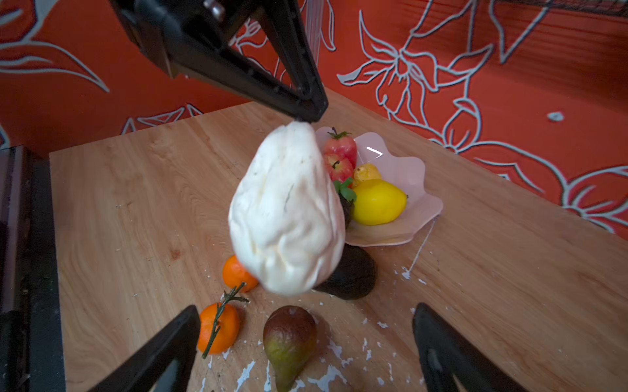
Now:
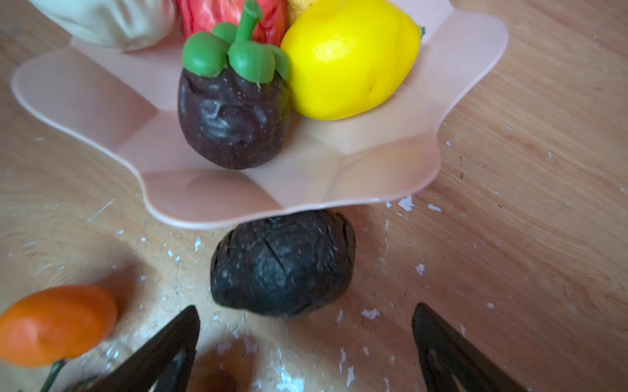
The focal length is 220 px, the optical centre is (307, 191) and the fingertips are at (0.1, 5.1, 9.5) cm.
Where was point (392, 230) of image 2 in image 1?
[397, 286]
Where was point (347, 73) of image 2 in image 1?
[376, 205]
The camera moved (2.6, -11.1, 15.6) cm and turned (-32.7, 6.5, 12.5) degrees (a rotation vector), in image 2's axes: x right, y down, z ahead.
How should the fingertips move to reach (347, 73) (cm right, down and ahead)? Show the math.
Same point in image 1: (376, 205)
Lens distortion: small, but non-square pixels can throw off triangulation
Depth ≈ 11.8 cm
Right of the camera ≈ 2.2 cm
Down from the camera ≈ -5.9 cm
From the fingertips = (right, down, depth) − fingertips = (2.2, -5.9, 11.8) − (0.1, 5.1, 9.5) = (2.1, -11.0, 2.3) cm
If I closed now, would that point be between the fingertips? no
